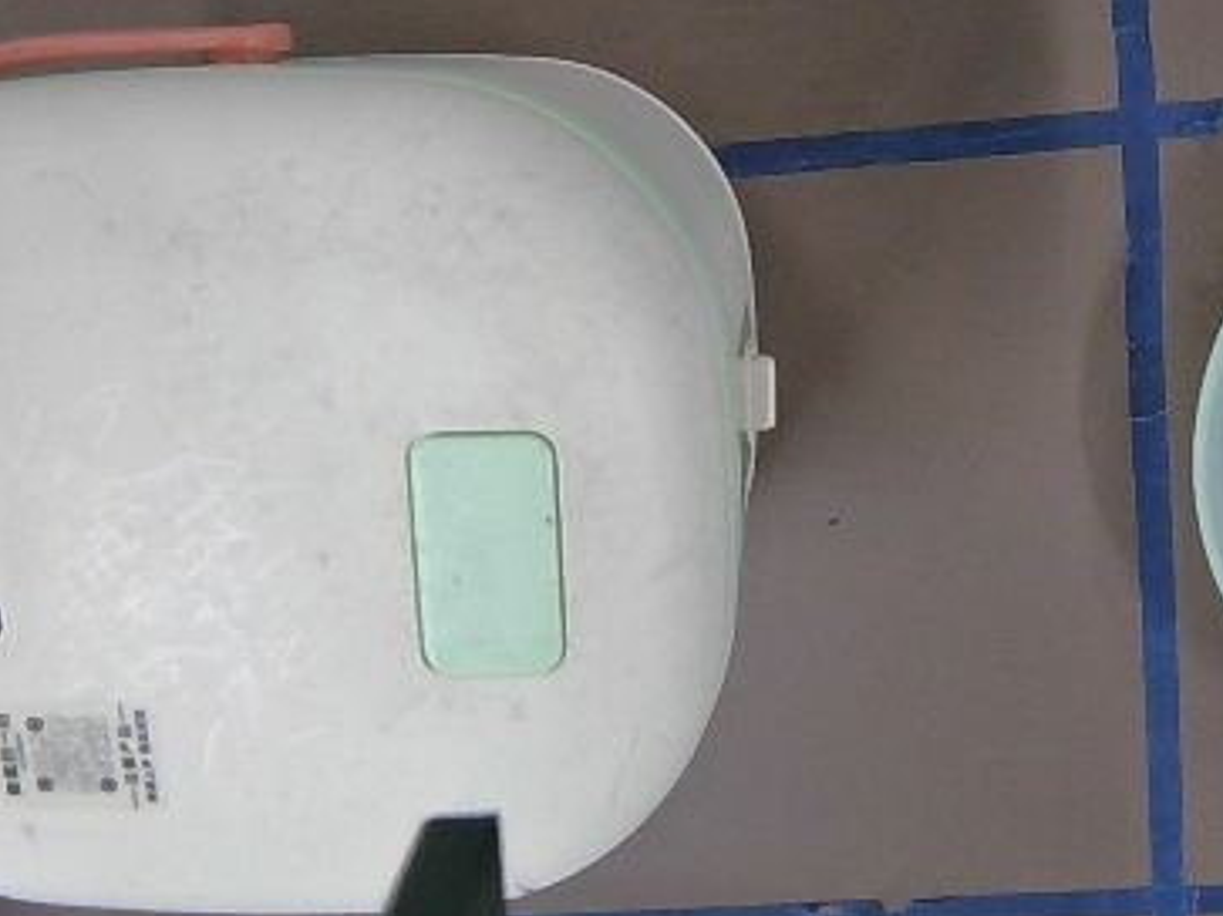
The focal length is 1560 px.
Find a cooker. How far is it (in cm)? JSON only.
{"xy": [230, 476], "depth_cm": 27.2}
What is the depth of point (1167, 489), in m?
0.452
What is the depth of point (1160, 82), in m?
0.428
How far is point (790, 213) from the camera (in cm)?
44.3
